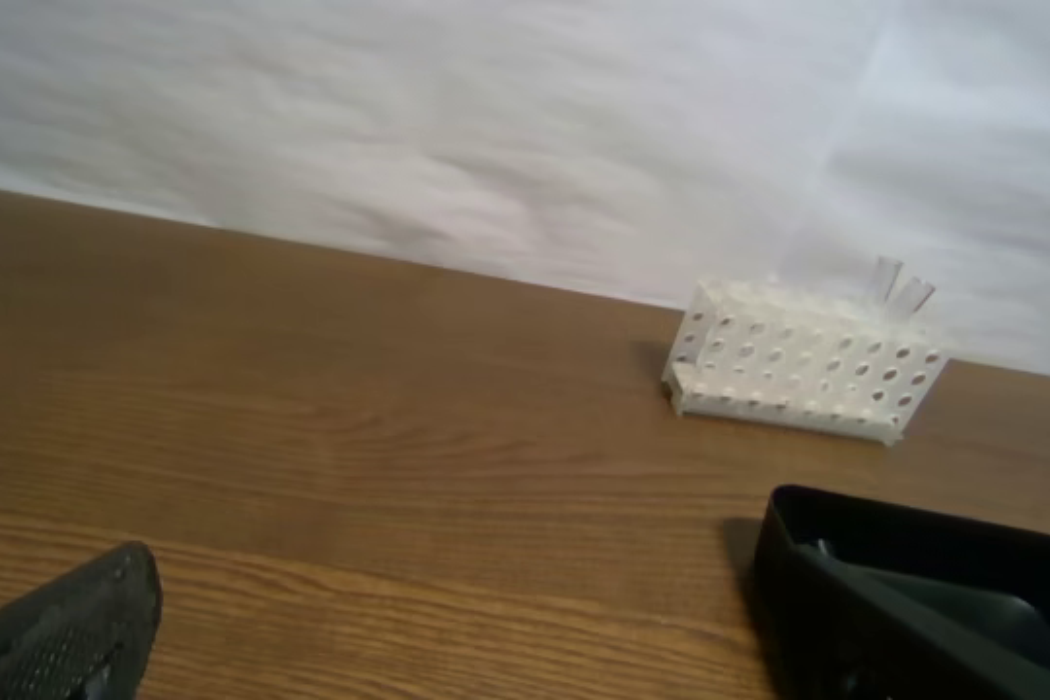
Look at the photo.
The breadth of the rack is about 101mm.
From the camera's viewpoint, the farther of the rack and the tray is the rack.
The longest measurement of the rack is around 189mm.
